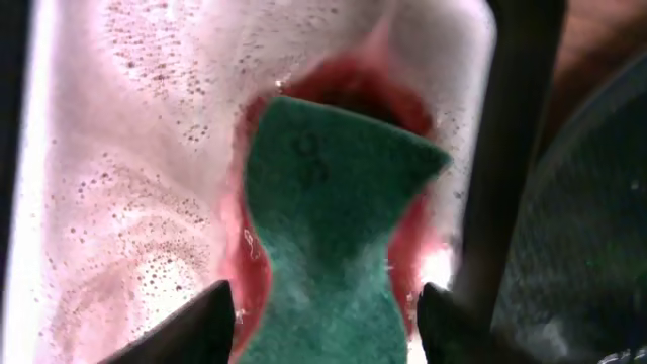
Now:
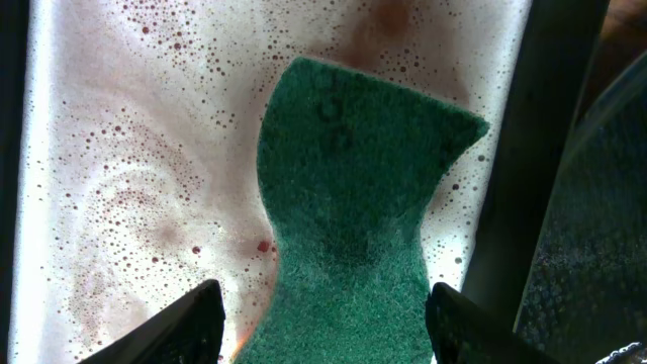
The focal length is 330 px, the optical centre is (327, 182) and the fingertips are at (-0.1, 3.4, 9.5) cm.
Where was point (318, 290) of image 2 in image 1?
[302, 312]
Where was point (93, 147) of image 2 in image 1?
[88, 196]
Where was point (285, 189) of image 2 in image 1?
[270, 218]
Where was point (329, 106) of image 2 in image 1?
[305, 141]
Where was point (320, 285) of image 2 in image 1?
[304, 308]
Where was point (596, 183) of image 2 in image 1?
[566, 206]
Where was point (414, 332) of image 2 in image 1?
[390, 347]
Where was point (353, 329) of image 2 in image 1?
[333, 351]
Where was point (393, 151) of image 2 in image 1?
[367, 182]
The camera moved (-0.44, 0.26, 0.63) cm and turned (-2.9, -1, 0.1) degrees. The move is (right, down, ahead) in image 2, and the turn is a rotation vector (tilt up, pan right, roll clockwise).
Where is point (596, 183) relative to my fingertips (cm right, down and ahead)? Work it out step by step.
Same point in image 1: (566, 206)
Lens distortion: small
Corrected for the turn = (566, 206) rotated by (2.9, 1, -0.1) degrees = (574, 189)
Disparity in x = 574 - 596 = -22 px
Pixels from centre = 574 - 327 = 247 px
Depth = (focal length · move right - pixels from centre · move ahead) / disparity = (330 · (-0.44) - 247 · 0.63) / (-22) = (-145.2 - 155.61) / (-22) = -300.81 / (-22) = 13.7 cm
Right of the camera ≈ 11.4 cm
Down from the camera ≈ 0.0 cm
From the fingertips = (right, down, depth) - fingertips = (11.4, 0.0, 13.7) - (-0.1, 3.4, 9.5) = (11.5, -3.4, 4.2) cm
If I closed now, would that point be between the fingertips? no
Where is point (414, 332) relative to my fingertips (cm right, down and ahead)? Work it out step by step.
Same point in image 1: (390, 347)
Lens distortion: small, but there's too little parallax to triangulate reliably
Estimated depth ≈ 11.0 cm
Right of the camera = (x - centre x) · depth / focal length = (414 - 327) · 11.0 / 330 = 2.9 cm
Down from the camera = (y - centre y) · depth / focal length = (332 - 182) · 11.0 / 330 = 5.0 cm
From the fingertips = (right, down, depth) - fingertips = (2.9, 5.0, 11.0) - (-0.1, 3.4, 9.5) = (3.0, 1.6, 1.5) cm
If I closed now, would that point be between the fingertips? no
